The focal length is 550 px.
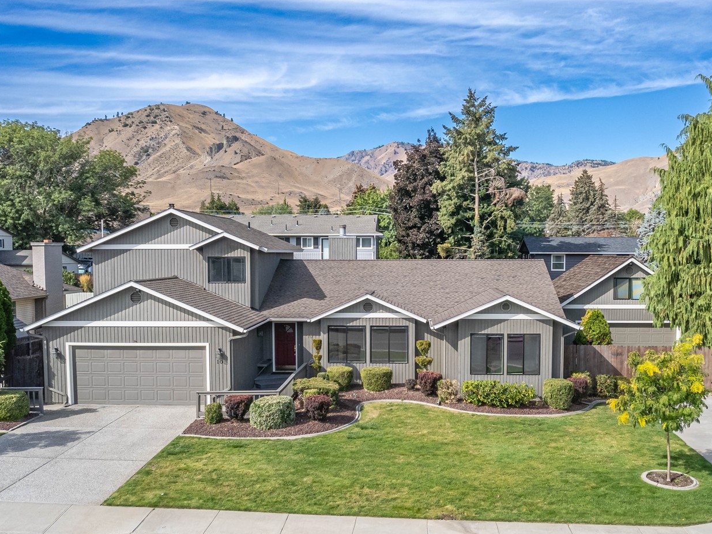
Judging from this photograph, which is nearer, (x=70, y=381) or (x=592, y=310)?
(x=70, y=381)

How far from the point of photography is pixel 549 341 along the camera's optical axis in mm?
19461

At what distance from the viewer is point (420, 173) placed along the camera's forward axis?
44449 mm

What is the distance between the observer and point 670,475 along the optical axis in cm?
1249

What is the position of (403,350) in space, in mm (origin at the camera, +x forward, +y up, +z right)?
(21353, -3246, 1865)

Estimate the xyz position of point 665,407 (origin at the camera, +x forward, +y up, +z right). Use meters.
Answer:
(11.74, -3.05, 6.70)

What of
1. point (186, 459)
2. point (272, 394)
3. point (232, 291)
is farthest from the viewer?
point (232, 291)

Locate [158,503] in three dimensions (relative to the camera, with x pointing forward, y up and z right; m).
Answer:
(11.52, -4.88, -4.06)

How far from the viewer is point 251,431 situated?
52.3 feet

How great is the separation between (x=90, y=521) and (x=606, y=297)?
2236 cm

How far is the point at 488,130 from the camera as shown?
44.1m

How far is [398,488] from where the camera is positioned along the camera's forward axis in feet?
39.5

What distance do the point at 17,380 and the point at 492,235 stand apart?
3319 centimetres

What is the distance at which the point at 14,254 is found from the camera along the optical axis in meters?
47.2

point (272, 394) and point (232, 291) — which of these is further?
point (232, 291)

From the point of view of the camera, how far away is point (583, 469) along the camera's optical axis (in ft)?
42.8

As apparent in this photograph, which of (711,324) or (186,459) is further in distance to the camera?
(711,324)

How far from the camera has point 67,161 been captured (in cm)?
5321

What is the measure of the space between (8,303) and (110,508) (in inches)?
430

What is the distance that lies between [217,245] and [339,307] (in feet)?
18.8

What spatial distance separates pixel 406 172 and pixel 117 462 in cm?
3539

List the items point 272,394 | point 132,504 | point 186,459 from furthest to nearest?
1. point 272,394
2. point 186,459
3. point 132,504

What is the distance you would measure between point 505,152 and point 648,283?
28.2 meters
